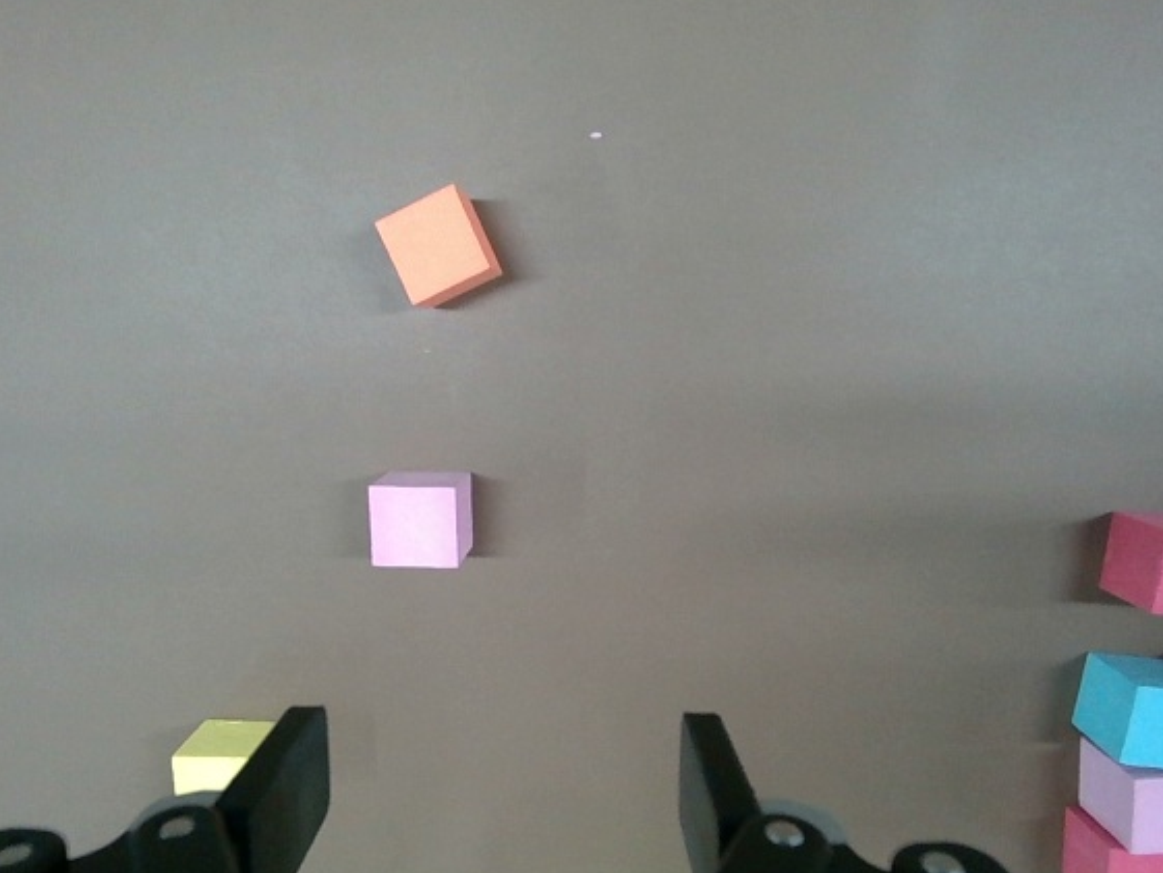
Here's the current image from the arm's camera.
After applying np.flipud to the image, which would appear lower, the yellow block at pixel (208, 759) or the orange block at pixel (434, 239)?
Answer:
the orange block
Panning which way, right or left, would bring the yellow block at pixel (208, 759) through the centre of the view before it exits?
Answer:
left
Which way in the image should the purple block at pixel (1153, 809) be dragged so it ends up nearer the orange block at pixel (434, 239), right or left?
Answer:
left
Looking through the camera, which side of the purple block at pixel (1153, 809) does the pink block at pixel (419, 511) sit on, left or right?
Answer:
left
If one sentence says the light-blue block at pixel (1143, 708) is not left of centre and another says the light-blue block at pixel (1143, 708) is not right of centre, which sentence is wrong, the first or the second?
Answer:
the second
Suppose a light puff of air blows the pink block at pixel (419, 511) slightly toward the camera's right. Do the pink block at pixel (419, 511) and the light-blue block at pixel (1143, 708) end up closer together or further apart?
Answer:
closer together
